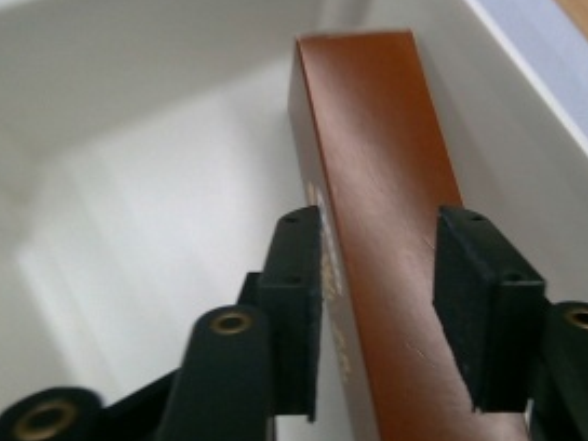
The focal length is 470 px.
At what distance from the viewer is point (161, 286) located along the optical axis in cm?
20.4

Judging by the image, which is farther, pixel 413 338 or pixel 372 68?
pixel 372 68

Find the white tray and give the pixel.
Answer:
[119,50]

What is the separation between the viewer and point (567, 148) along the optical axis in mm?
153

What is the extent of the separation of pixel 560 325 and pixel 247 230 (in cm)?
16.2

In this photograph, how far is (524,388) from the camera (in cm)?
7.4

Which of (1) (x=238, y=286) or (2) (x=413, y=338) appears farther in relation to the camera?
(1) (x=238, y=286)

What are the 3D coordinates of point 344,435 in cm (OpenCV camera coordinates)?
(2.1, 8.8, 19.3)

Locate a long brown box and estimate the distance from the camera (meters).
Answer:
(379, 193), 0.164 meters

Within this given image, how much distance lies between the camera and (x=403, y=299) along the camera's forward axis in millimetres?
154

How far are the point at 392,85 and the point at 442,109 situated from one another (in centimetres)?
3.7

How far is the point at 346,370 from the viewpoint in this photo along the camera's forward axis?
0.584 ft

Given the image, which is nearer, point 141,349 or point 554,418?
point 554,418

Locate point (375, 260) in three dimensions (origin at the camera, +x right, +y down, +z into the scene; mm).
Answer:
(28, 13, 157)

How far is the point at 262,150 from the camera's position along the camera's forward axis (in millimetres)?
227

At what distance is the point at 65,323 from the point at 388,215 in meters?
0.14

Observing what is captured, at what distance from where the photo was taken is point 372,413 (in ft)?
0.48

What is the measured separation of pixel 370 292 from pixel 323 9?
0.457ft

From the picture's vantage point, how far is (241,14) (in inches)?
7.80
